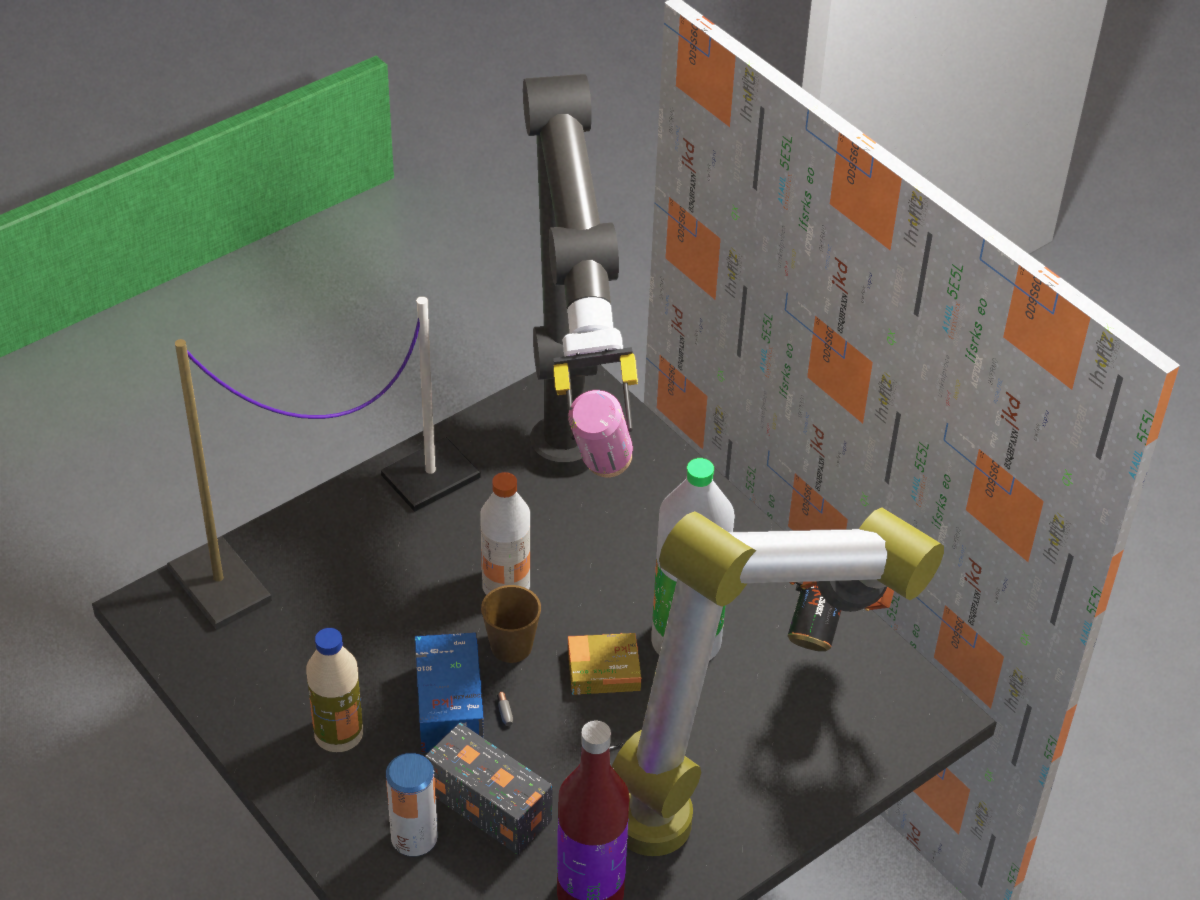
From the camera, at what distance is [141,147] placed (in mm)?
4288

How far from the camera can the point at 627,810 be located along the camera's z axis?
2296 mm

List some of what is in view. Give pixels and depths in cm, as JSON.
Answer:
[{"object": "can", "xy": [412, 804], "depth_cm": 237.9}, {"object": "bottle", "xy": [334, 693], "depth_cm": 247.4}]

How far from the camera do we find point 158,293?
399.2 centimetres

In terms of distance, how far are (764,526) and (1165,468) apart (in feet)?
3.939

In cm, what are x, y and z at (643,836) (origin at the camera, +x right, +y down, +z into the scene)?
(4.9, 43.9, 244.2)

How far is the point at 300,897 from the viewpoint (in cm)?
310.8

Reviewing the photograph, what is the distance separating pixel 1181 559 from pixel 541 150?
5.041ft

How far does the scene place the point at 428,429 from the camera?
279.1 centimetres

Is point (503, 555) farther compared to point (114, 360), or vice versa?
point (114, 360)

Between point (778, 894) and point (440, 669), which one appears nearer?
point (440, 669)

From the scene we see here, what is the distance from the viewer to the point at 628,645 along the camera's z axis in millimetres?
2643

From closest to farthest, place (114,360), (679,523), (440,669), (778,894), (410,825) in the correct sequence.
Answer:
(679,523)
(410,825)
(440,669)
(778,894)
(114,360)

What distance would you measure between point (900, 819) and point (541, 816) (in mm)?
894

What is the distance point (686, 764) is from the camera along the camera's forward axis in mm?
2394

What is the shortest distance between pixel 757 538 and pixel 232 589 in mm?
791

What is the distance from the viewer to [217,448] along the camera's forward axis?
3.722m

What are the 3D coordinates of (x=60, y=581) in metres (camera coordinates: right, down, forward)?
(-0.879, 0.214, 3.508)
